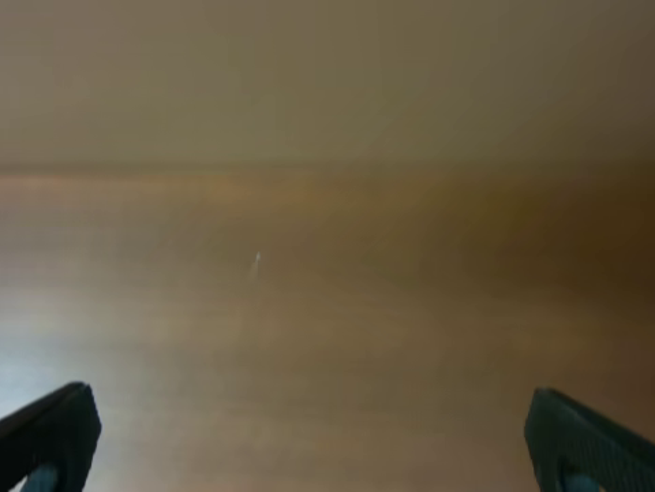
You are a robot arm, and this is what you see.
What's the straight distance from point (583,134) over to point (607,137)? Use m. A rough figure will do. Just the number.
0.02
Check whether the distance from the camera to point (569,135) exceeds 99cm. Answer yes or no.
no
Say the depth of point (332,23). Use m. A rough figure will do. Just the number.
0.32
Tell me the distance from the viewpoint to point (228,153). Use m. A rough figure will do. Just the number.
0.44
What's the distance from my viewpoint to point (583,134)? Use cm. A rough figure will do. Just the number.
41
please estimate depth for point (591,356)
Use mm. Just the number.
373
